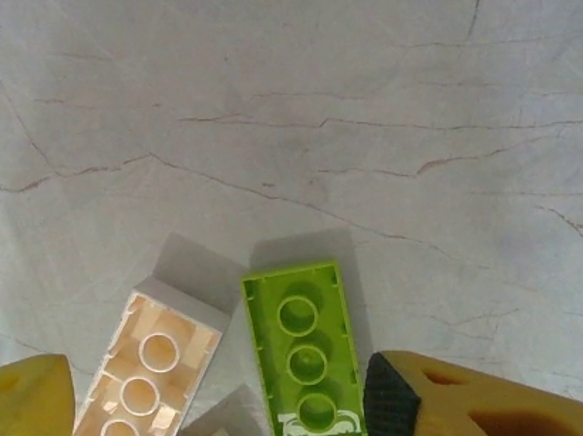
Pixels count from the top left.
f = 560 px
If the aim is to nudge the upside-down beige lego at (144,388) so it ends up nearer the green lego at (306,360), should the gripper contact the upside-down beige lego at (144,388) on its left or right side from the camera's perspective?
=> Left.
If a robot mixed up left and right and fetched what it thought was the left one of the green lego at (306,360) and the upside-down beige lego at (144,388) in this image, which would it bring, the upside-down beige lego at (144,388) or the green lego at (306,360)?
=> The green lego.
